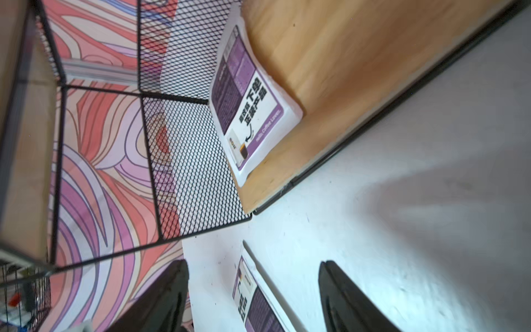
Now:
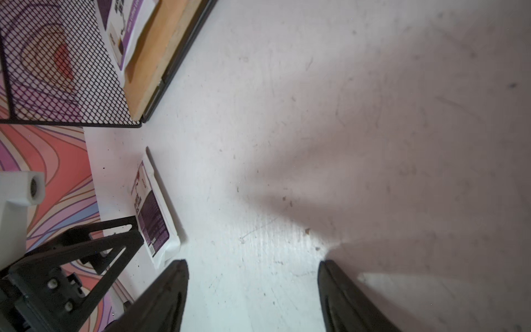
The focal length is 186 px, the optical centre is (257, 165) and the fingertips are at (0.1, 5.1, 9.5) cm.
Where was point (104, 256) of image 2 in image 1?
out of view
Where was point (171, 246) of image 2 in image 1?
out of view
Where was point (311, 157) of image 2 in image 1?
out of view
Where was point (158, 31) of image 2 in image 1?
[296, 141]
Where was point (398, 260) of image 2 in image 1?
out of view
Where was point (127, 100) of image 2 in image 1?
[241, 198]
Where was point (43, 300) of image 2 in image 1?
out of view
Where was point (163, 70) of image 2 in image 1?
[295, 176]
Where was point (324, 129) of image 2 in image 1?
out of view
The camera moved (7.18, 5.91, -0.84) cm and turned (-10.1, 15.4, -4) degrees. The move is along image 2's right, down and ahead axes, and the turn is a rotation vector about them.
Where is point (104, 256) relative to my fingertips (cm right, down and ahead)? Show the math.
Same point in image 1: out of view, so can't triangulate
Depth by eye ≈ 25.1 cm
Right of the camera ≈ -20.8 cm
Down from the camera ≈ 11.4 cm
From the fingertips = (right, down, depth) − fingertips = (-20.8, 11.4, 25.1) − (0.1, 5.1, 9.5) = (-20.9, 6.3, 15.6) cm
Would the fingertips close on that exact spot? no
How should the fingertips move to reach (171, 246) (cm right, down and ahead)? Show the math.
Same point in image 1: out of view, so can't triangulate
Depth by eye ≈ 20.8 cm
Right of the camera ≈ -9.7 cm
Down from the camera ≈ 8.4 cm
From the fingertips = (right, down, depth) − fingertips = (-9.7, 8.4, 20.8) − (0.1, 5.1, 9.5) = (-9.8, 3.3, 11.3) cm
Would the fingertips close on that exact spot? no
